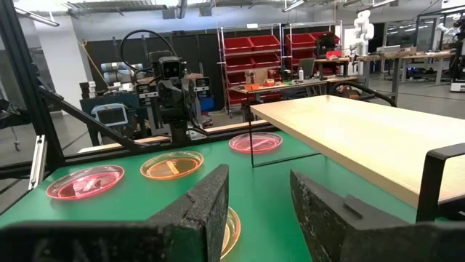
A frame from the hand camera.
How far from the tips of my gripper is the amber plate at 233,222 in cm? Answer: 27.8
